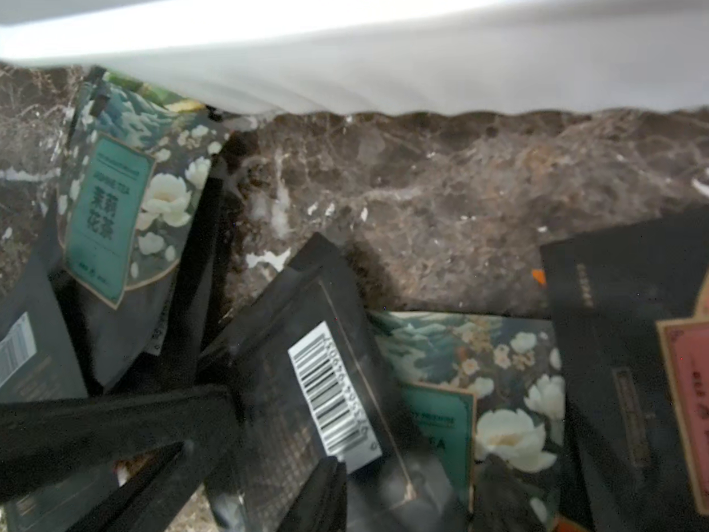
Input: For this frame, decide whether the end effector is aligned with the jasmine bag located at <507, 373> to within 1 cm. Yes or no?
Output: no
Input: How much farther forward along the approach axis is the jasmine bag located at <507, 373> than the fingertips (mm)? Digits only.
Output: 12
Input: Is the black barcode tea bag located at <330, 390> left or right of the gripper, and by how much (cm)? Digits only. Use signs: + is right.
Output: -2.2
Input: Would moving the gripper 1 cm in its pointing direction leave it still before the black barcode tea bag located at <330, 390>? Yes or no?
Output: yes
